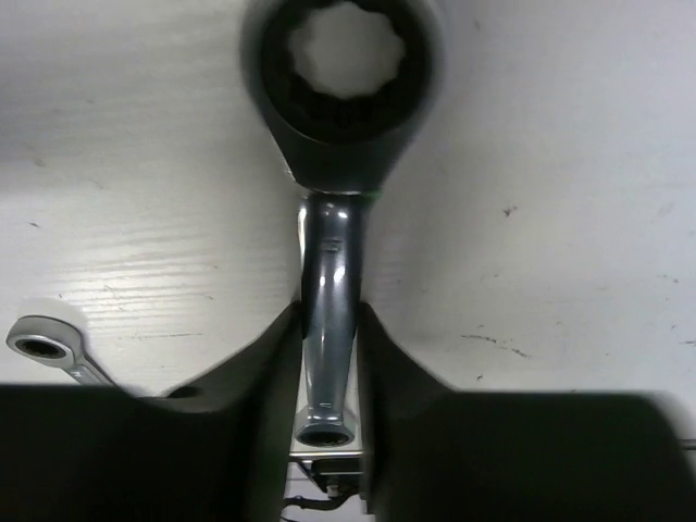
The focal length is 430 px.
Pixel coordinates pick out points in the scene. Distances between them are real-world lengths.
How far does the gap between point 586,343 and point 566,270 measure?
0.174ft

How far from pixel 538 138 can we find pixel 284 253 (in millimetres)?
70

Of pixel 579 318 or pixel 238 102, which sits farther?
pixel 579 318

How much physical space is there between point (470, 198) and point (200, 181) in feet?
0.212

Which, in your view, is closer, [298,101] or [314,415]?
[298,101]

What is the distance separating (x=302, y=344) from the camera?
13.5 centimetres

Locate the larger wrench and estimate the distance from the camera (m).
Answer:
(330, 245), 0.108 m

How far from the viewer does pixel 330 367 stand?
143 millimetres

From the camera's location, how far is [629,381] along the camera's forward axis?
193 millimetres

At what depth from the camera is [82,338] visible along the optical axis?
0.158 m

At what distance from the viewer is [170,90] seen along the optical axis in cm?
8.2

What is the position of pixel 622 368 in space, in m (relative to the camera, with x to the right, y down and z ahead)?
(0.118, 0.043, 0.182)

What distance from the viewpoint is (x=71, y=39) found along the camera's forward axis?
0.243 ft

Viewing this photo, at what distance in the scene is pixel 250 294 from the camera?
0.446ft

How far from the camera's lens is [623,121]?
0.088 metres

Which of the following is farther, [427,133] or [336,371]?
[336,371]

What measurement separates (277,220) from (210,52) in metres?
0.043

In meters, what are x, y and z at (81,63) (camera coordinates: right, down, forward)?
(-0.049, -0.037, 0.077)
